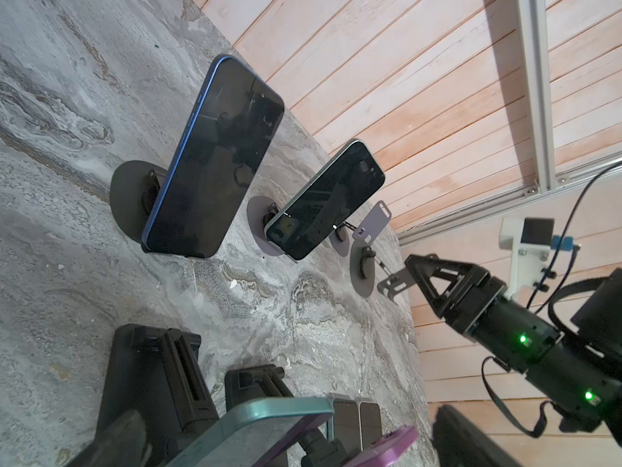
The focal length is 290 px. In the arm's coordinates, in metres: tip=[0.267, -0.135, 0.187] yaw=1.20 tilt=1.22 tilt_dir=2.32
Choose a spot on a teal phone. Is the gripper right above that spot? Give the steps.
Teal phone: at (240, 421)
Going straight down, the gripper lands at: (208, 424)
Gap right in the picture ~ 0.008 m
Gap up in the picture ~ 0.001 m
Picture right, in the arm's axes = (cos(yaw), sin(yaw)) = (cos(1.20), sin(1.20)) = (0.362, 0.932)
Picture up, in the arm's axes = (-sin(yaw), cos(yaw)) = (-0.932, 0.362)
Move = gap right * picture right + gap up * picture up = 0.008 * (0.362, 0.932) + 0.001 * (-0.932, 0.362) = (0.002, 0.008) m
Goal = tip + move = (0.267, -0.135) + (0.002, 0.008) = (0.269, -0.127) m
Distance to move = sqrt(0.002**2 + 0.008**2) = 0.008 m
Lined up (within 0.02 m)? 0.008 < 0.02, so yes
